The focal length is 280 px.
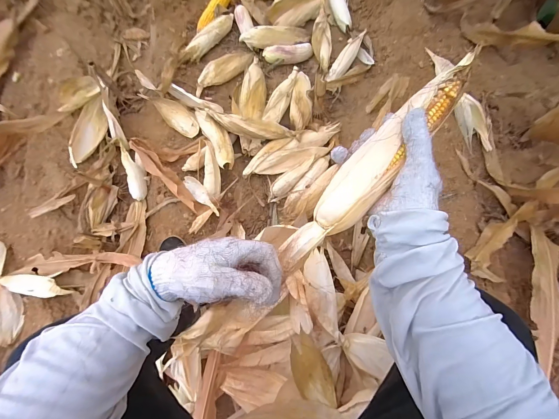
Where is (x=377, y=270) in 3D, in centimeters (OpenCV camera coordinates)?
(12.0, 7.5, 33.7)

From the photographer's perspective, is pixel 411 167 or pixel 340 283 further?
pixel 340 283

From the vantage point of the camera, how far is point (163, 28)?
39.30 inches

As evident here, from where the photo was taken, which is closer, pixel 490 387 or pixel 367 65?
pixel 490 387

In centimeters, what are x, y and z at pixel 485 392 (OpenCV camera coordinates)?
(19.0, 16.9, 25.5)

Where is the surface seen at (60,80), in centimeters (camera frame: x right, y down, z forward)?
(-71.4, -42.3, 90.0)

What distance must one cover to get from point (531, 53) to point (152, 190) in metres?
1.42

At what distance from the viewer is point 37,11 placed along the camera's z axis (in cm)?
97.2

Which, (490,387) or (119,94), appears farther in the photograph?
(119,94)

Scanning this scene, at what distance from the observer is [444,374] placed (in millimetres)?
280

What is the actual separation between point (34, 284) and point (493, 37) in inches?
61.19

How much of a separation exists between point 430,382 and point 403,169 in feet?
0.75

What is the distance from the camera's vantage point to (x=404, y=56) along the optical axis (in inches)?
35.44

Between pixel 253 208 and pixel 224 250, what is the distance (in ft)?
1.86

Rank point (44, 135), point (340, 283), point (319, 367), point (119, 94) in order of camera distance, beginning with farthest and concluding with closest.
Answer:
point (119, 94) > point (44, 135) > point (340, 283) > point (319, 367)

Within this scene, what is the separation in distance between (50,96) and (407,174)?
1.12 metres

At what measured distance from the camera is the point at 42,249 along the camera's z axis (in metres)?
0.80

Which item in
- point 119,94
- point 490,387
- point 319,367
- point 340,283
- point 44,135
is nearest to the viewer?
point 490,387

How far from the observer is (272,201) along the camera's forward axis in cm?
85.5

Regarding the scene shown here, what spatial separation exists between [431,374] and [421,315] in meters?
0.06

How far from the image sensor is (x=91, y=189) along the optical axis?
31.84 inches

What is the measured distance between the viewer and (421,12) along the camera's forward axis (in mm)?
981

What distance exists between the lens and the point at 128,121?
3.165 ft
